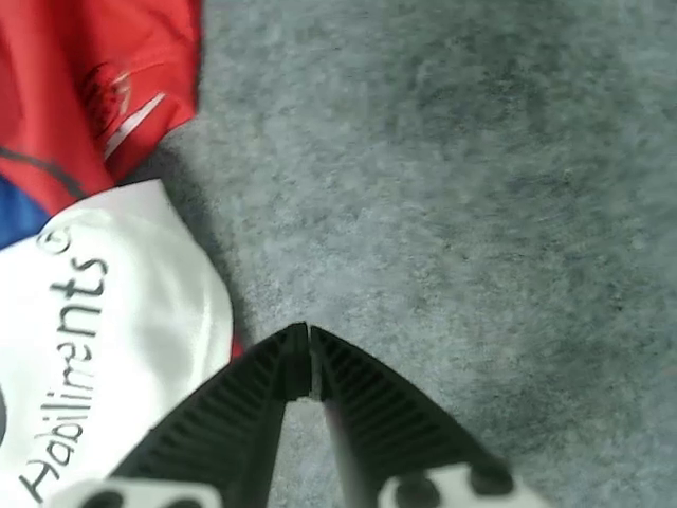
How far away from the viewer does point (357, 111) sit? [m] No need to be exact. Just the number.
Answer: 0.21
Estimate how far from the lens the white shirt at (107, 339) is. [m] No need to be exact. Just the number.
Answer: 0.18
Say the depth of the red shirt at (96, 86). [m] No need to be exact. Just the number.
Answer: 0.19
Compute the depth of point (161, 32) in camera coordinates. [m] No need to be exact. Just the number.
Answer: 0.19
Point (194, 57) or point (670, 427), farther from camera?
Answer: point (670, 427)
